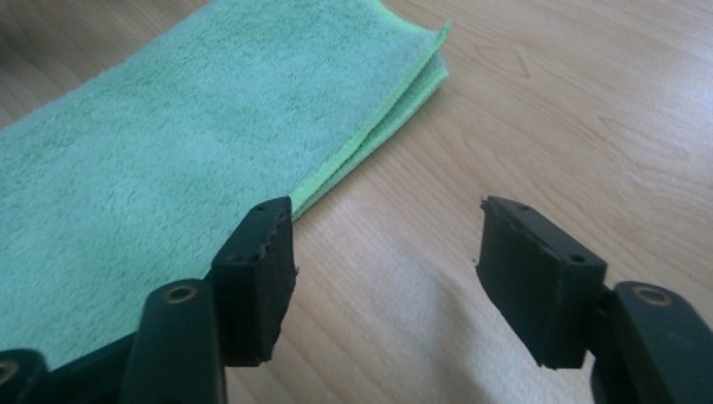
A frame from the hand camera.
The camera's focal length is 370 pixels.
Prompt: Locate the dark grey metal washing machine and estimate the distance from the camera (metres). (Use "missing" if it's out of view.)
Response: missing

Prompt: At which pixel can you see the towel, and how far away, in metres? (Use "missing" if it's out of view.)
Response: (x=169, y=133), 0.163 m

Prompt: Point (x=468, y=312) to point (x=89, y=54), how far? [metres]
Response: 0.238 m

